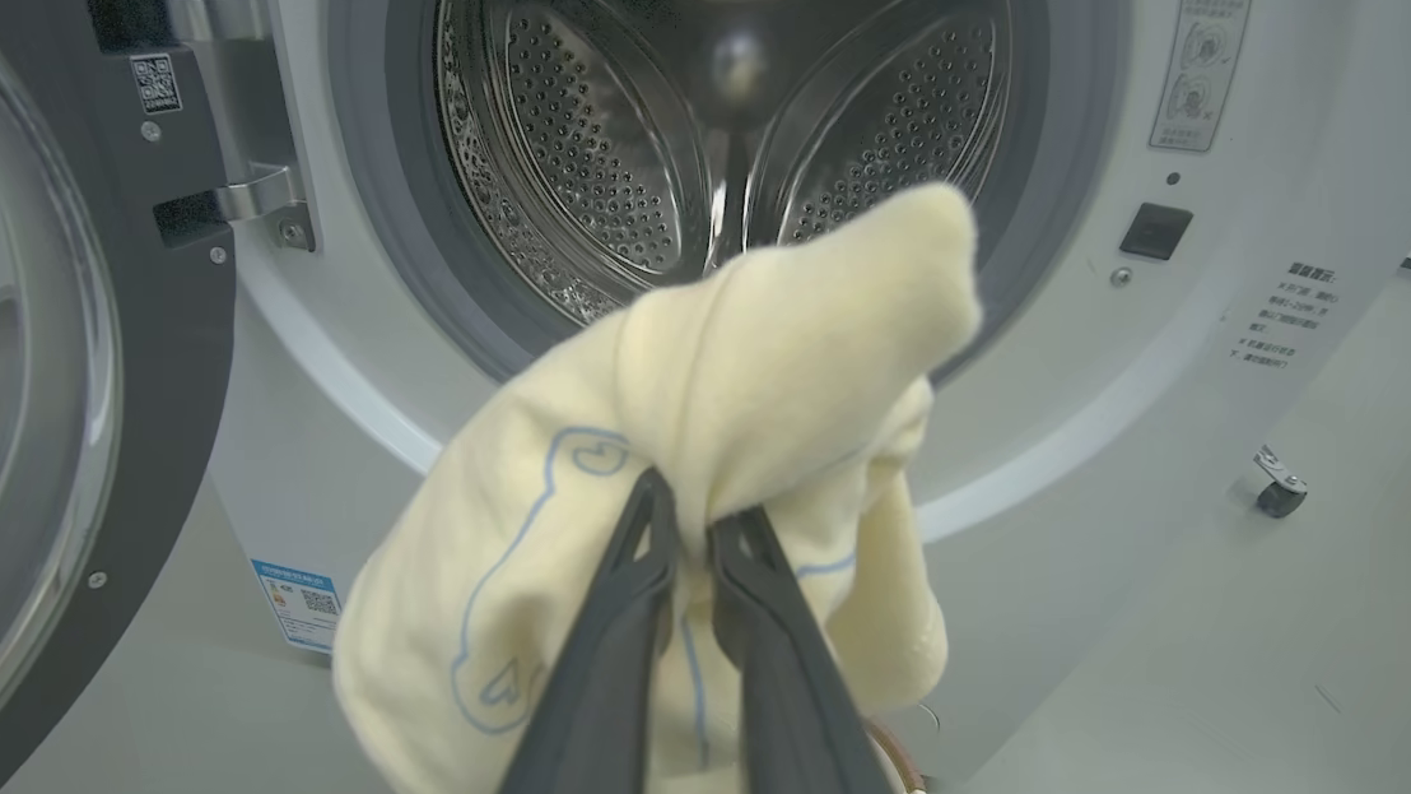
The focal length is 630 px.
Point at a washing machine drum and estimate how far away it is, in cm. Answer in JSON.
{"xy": [633, 114], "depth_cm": 60.7}
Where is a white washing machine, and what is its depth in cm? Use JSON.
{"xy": [219, 139], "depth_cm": 25.7}
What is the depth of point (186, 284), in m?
0.259
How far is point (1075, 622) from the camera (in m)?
0.392
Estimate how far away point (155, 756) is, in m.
0.459
